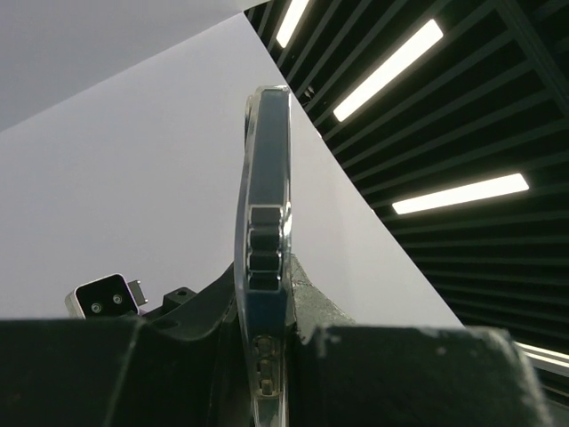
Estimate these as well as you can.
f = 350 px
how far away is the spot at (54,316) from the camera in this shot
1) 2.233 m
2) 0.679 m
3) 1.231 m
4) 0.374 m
2
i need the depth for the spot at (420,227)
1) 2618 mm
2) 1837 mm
1
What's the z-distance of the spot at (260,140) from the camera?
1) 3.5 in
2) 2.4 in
1
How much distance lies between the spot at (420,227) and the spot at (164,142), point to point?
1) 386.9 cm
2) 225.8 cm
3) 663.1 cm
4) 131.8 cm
2
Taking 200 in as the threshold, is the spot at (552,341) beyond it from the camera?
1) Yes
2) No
2
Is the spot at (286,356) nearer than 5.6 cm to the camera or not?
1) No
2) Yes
1
